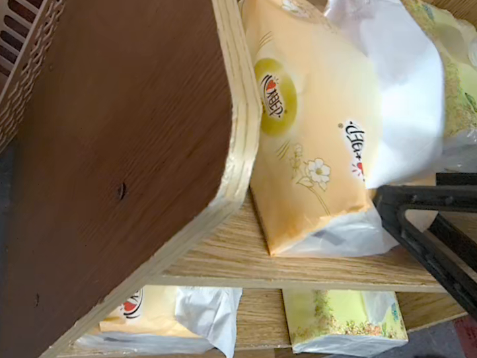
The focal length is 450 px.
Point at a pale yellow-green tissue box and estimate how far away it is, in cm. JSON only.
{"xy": [337, 322], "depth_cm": 33.9}
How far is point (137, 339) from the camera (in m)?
0.276
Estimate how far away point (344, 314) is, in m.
0.343
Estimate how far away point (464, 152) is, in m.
0.312
